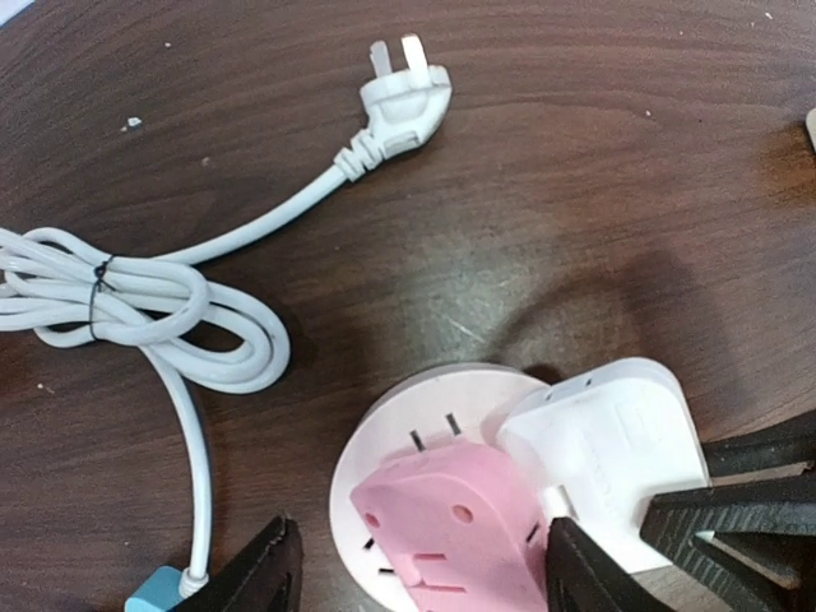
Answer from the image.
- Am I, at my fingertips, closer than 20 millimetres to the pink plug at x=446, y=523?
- Yes.
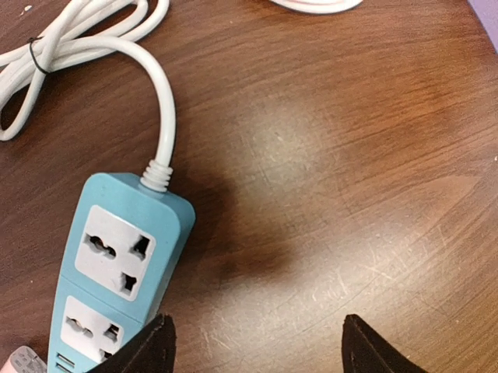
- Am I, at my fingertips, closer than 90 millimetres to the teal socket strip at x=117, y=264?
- Yes.
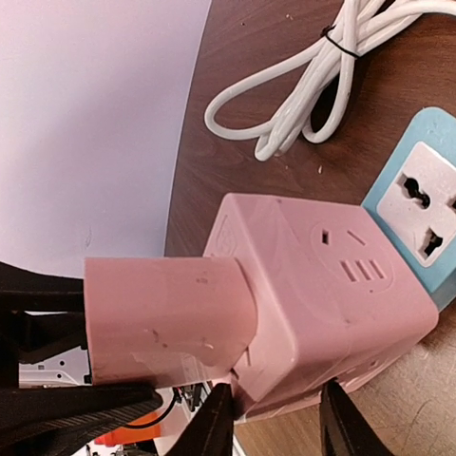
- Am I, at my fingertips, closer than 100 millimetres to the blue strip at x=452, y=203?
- Yes.
